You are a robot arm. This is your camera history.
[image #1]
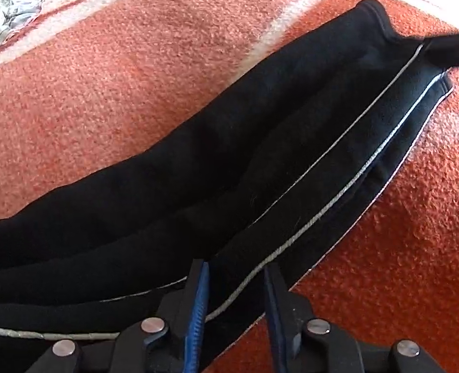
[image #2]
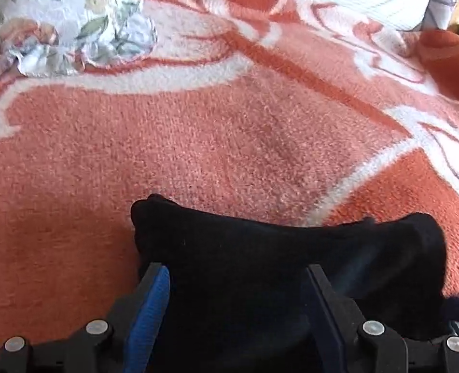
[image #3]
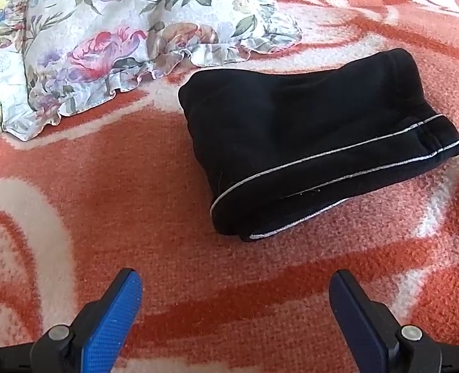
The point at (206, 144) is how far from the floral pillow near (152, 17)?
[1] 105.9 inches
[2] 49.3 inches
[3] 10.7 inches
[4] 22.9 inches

3

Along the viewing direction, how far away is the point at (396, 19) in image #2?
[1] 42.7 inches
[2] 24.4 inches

2

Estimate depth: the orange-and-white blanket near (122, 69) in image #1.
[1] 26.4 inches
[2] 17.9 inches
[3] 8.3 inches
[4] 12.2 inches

3

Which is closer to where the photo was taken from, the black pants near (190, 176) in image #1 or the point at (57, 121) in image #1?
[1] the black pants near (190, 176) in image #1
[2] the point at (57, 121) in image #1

1

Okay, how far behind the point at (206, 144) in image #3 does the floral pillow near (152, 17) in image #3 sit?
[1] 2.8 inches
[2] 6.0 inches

2

